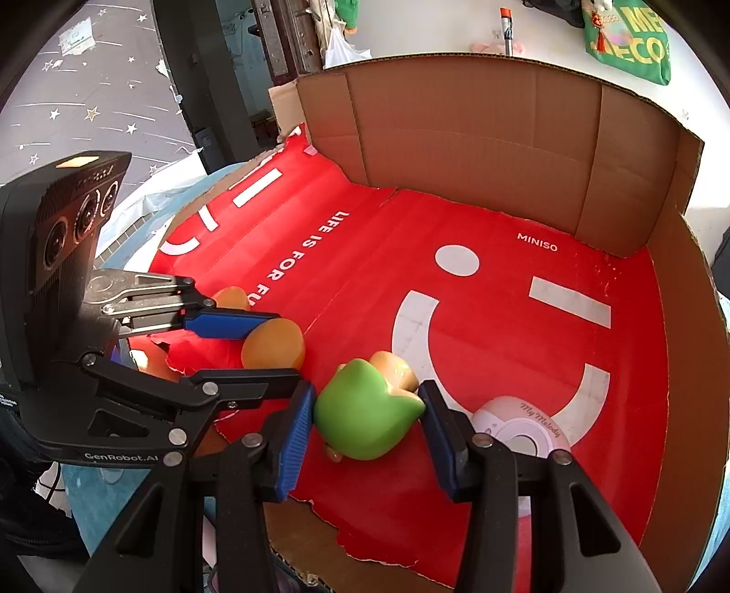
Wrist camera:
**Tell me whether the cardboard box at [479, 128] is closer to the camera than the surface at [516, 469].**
no

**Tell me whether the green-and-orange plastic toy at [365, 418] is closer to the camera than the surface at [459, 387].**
yes

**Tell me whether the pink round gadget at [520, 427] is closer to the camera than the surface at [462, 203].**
yes

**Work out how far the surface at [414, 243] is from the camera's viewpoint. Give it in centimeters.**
Somewhere near 20.1 cm.

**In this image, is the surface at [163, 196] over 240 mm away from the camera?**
yes

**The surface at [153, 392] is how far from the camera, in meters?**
0.083 m.

